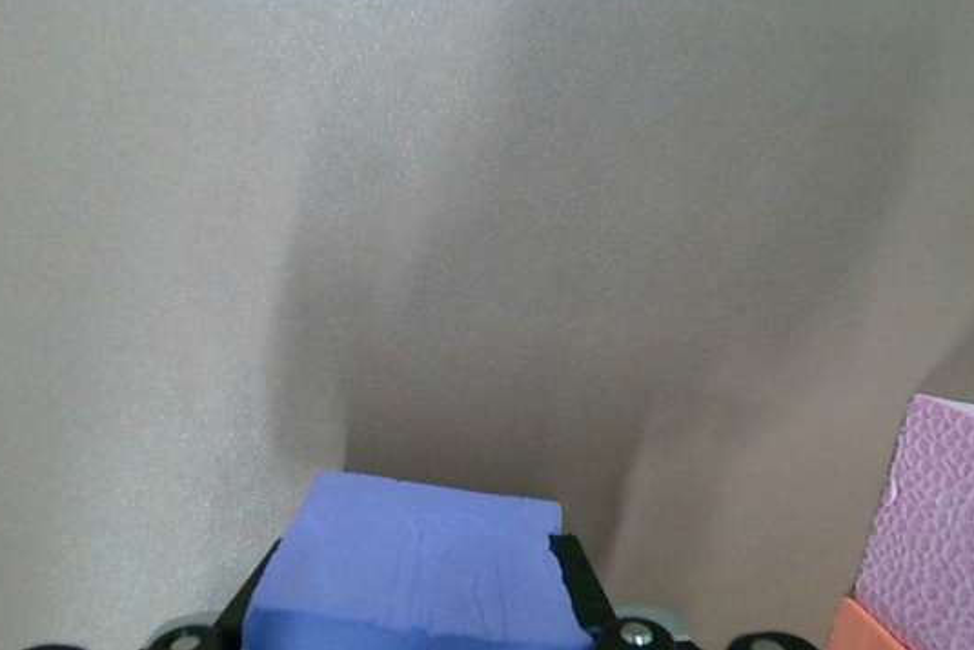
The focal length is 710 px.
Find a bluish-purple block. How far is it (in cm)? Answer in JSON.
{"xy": [410, 612], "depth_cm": 12.2}
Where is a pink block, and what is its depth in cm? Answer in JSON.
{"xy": [956, 567], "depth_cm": 16.3}
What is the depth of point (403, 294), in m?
0.177
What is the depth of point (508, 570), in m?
0.138
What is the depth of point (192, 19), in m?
0.167
